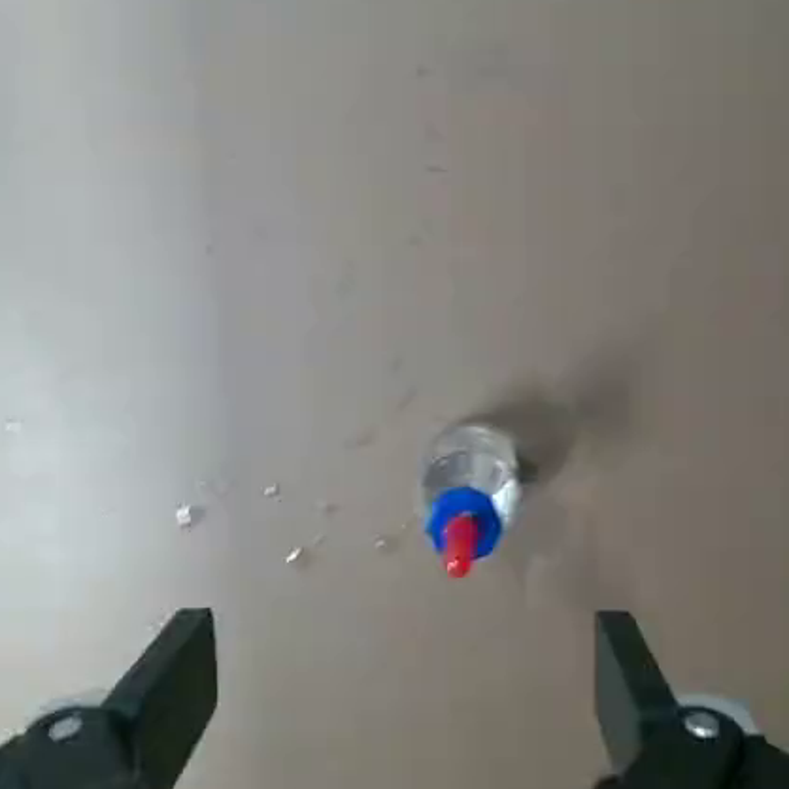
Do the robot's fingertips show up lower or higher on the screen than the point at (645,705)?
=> In the picture, the robot's fingertips appear higher than the point at (645,705).
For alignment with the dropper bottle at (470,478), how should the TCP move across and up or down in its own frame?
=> To center the dropper bottle at (470,478) on the tool axis, the gripper moves 0.018 m to the right and 0.024 m down.
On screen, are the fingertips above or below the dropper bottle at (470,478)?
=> In the image, the fingertips are below the dropper bottle at (470,478).
